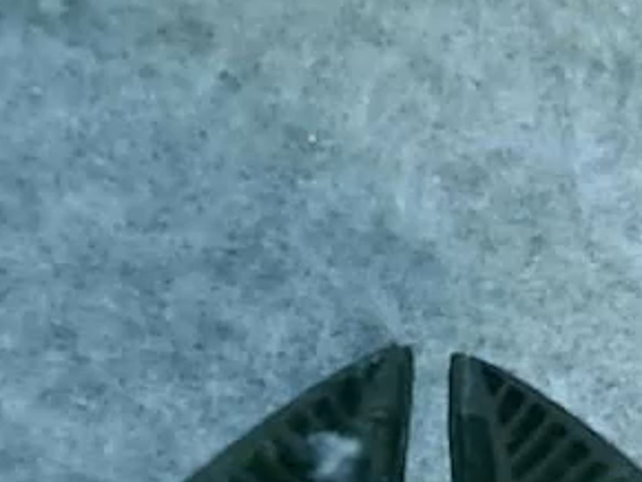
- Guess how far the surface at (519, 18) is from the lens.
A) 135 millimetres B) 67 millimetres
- A) 135 millimetres
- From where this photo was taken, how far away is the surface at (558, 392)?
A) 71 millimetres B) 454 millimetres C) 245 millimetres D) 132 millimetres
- D) 132 millimetres
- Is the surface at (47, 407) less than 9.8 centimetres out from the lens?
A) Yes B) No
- B) No
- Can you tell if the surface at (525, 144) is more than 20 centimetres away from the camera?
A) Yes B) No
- B) No
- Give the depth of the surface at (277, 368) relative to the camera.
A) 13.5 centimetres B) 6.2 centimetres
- A) 13.5 centimetres
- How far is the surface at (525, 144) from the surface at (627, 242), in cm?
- 1.9 centimetres
